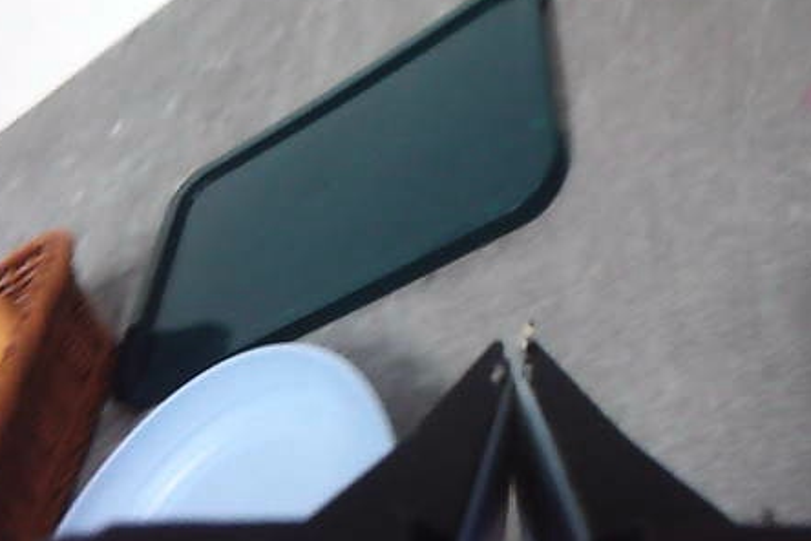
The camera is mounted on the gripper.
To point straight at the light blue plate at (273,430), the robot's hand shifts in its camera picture down.
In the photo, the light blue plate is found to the left of the gripper.
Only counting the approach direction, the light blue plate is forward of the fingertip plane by 16.1 cm.
